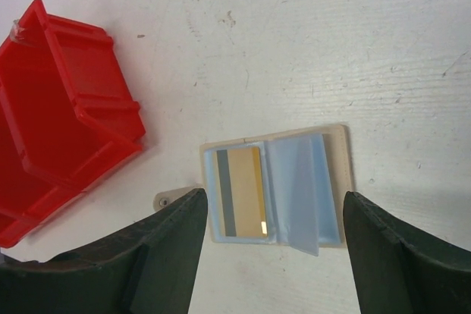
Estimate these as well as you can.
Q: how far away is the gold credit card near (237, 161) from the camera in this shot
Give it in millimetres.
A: 318 millimetres
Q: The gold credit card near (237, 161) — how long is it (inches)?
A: 3.4 inches
